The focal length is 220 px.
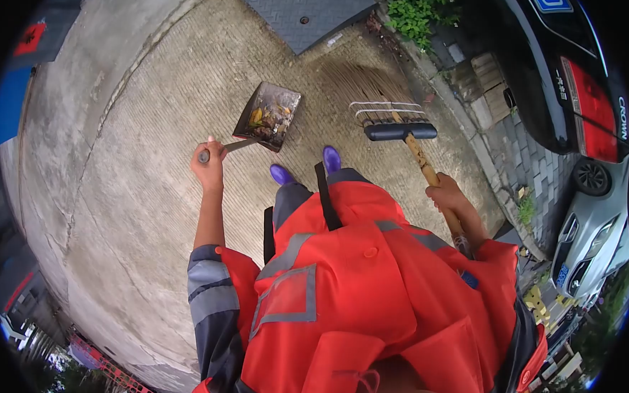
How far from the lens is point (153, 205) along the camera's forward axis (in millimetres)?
1308

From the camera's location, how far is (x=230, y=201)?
1.33 metres

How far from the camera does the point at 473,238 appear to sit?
34.1 cm

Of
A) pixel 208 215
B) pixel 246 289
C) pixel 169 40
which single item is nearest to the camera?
pixel 246 289

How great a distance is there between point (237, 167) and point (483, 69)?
1794 millimetres

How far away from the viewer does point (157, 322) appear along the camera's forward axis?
1724 millimetres

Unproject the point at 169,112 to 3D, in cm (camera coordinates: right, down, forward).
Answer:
(-90.7, -53.5, 108.2)

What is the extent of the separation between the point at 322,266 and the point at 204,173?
306mm

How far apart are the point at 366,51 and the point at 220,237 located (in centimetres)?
116.1

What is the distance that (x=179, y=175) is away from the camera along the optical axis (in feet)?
4.00

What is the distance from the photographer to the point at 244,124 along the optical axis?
109.4cm

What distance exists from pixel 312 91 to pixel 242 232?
98.2 centimetres

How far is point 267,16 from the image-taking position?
876 millimetres

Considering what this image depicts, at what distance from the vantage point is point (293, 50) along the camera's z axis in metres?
0.97

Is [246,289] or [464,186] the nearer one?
[246,289]

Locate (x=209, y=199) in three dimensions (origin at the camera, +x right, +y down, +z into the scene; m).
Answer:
(-0.202, 0.004, 0.392)

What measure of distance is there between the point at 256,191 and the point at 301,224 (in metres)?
0.85

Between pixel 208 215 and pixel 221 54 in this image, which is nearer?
pixel 208 215

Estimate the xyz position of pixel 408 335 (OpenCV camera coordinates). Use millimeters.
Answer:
(82, 119, 149)

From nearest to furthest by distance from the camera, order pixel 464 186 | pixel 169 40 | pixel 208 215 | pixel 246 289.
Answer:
pixel 246 289
pixel 208 215
pixel 169 40
pixel 464 186

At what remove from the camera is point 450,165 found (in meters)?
1.29

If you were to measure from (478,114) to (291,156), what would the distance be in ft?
4.28

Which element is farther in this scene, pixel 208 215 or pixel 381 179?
pixel 381 179
